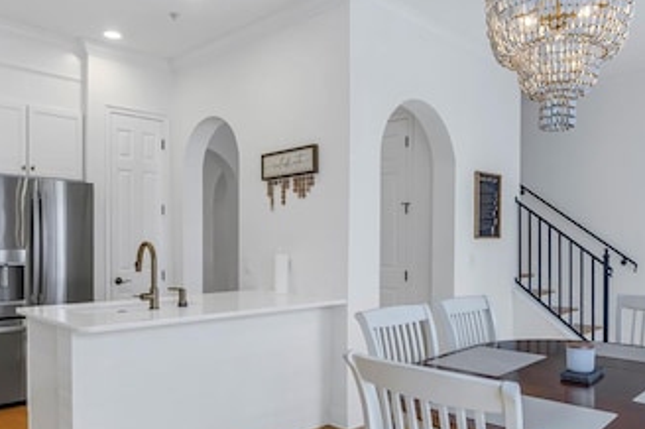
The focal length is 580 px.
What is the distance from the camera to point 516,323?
5.45 m

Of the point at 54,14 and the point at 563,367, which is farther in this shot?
the point at 54,14

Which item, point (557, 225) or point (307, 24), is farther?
point (557, 225)

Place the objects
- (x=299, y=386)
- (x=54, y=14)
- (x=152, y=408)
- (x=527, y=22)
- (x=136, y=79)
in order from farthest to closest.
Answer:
(x=136, y=79) > (x=54, y=14) > (x=299, y=386) > (x=152, y=408) > (x=527, y=22)

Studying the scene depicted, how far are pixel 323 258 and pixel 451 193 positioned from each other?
1403mm

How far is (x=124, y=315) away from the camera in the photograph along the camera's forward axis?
10.2 feet

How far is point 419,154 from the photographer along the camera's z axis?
530cm

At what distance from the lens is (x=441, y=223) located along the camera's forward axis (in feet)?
16.1

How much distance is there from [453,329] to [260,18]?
9.45 ft

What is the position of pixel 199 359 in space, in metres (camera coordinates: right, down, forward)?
(-0.70, 0.83, 3.24)

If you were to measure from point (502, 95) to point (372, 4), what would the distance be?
1980mm

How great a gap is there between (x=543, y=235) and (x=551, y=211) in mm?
270

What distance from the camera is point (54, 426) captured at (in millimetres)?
2941

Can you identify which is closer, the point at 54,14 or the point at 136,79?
the point at 54,14

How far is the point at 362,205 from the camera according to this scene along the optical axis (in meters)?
4.00

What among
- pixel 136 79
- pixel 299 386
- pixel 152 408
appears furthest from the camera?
pixel 136 79

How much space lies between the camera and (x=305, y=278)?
4.16 metres

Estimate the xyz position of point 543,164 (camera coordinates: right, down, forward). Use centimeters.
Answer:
(247, -53, 653)

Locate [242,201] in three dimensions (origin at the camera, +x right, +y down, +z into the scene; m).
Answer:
(-0.64, -0.08, 4.70)

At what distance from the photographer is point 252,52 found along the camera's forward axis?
4697 millimetres

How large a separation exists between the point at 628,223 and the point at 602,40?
4277 mm

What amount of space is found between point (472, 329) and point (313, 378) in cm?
134

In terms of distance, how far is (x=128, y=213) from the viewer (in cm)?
530
